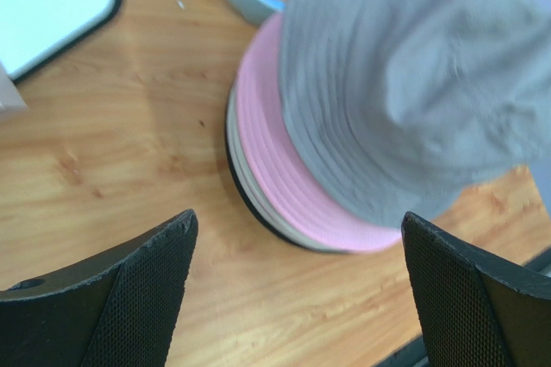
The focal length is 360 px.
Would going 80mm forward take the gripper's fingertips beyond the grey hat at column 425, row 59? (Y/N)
N
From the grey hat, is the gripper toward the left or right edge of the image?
left
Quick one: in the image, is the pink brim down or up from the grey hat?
down
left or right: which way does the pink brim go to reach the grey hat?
right
